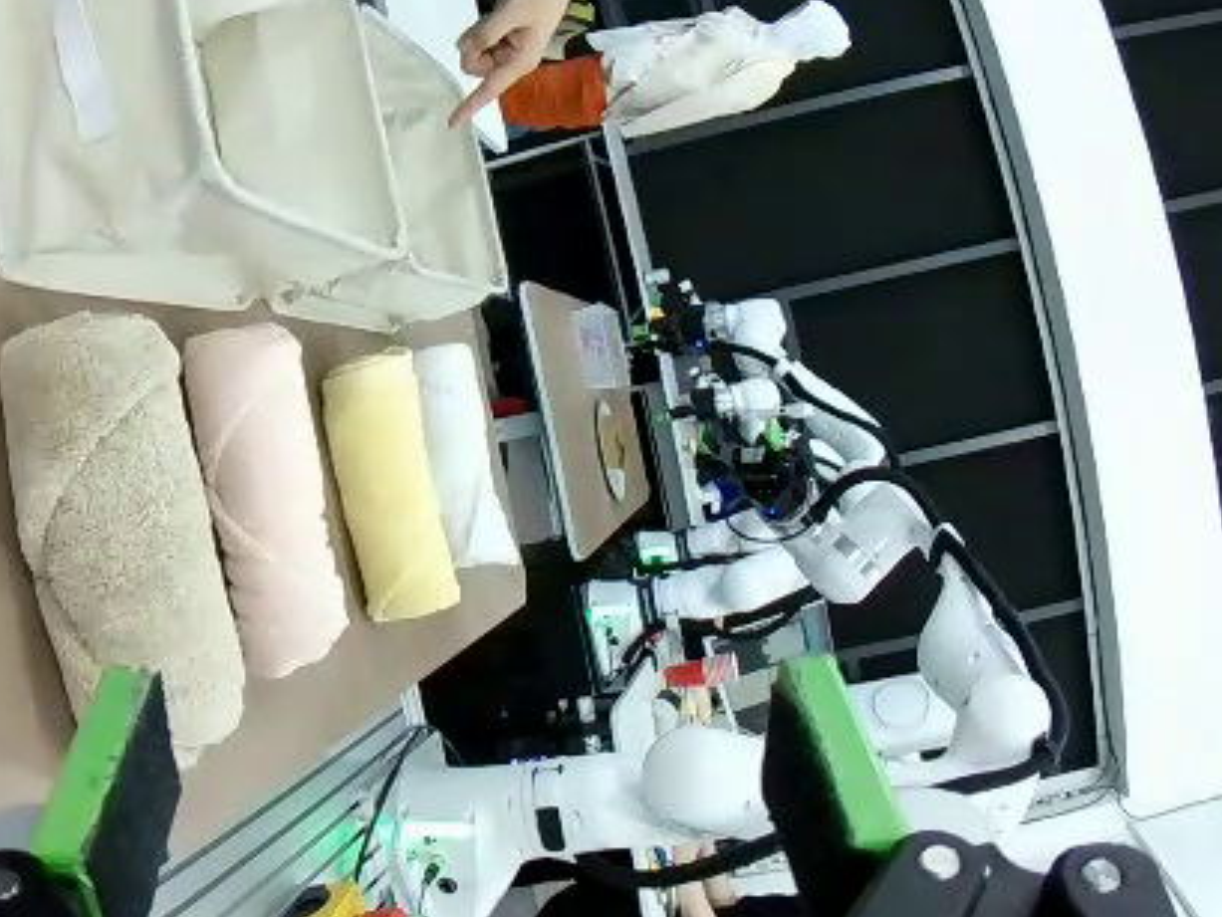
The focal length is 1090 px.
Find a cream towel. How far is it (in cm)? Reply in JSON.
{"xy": [112, 506], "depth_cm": 46.6}
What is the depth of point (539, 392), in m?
2.160
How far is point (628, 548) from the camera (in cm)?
250.5
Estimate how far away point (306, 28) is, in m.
0.746
